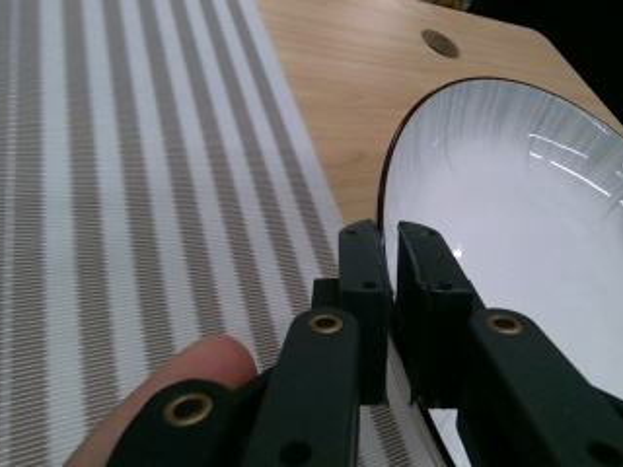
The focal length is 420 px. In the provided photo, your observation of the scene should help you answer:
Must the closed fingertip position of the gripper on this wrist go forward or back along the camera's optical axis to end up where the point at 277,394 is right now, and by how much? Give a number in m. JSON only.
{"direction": "back", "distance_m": 0.054}

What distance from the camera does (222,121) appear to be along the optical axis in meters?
0.27

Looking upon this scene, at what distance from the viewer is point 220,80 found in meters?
0.29

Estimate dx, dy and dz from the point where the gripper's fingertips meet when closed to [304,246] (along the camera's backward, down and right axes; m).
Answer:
(-0.124, 0.001, -0.024)

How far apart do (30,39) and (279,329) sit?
0.22 meters

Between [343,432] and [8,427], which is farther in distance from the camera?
[8,427]

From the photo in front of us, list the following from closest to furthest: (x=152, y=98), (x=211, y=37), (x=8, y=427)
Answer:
(x=8, y=427) → (x=152, y=98) → (x=211, y=37)

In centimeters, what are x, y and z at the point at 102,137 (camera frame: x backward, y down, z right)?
(-23.1, -5.1, -10.9)

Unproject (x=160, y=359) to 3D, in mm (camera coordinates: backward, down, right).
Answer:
(-180, 52, -62)

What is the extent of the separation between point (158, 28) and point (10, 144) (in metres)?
0.14

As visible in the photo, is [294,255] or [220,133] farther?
[220,133]

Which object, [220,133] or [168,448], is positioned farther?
[220,133]

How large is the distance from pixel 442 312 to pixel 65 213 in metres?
0.19

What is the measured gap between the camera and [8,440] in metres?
0.15

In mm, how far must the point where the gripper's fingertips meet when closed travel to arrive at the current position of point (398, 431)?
122

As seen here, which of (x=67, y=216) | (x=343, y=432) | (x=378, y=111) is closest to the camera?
(x=343, y=432)

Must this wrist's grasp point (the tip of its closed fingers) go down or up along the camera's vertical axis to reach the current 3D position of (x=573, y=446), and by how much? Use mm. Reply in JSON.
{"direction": "down", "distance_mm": 17}

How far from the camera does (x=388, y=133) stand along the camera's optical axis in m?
0.32

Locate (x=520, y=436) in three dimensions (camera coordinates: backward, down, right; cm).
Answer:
(-4.9, 2.5, 2.6)

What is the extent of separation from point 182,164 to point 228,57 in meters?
0.11

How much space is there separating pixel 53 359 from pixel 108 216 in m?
0.07

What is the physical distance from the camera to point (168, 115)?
0.837 ft

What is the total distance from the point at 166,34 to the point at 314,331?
0.952 feet

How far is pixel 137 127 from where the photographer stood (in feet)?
0.80

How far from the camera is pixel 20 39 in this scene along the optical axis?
0.25 meters

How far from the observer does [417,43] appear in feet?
1.40

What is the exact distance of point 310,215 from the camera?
0.818 ft
